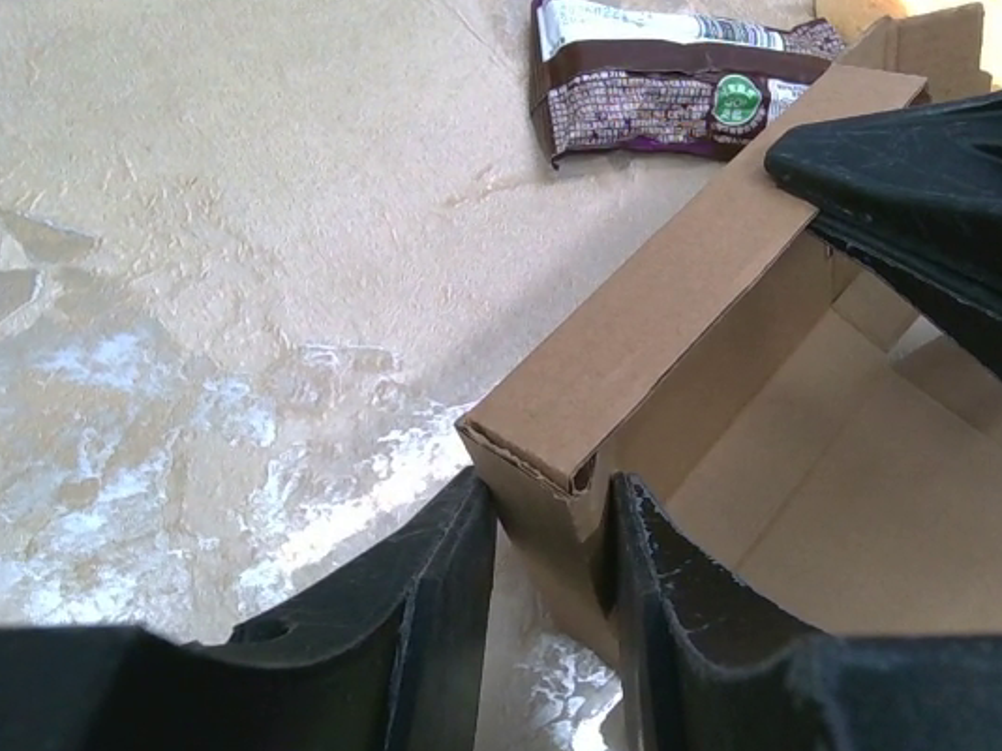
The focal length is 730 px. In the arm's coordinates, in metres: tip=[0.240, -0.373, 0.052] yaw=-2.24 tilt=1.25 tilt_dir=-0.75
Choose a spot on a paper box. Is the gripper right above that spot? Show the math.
Paper box: at (640, 344)
Where the gripper would land: (555, 489)
Error right in the picture ≈ 0.008 m
Error up in the picture ≈ 0.018 m
Picture right, in the arm's axes = (cos(yaw), sin(yaw)) = (cos(-2.24), sin(-2.24)) = (-0.620, -0.784)
Picture up, in the arm's axes = (-sin(yaw), cos(yaw)) = (0.784, -0.620)
Move = error right × picture right + error up × picture up = 0.008 × (-0.620, -0.784) + 0.018 × (0.784, -0.620) = (0.009, -0.017) m
Target = tip + move = (0.240, -0.373) + (0.009, -0.017) = (0.249, -0.390) m
Length of the move = √(0.009² + (-0.017)²) = 0.019 m
Lined up (within 0.02 m)? 0.019 < 0.02, so yes
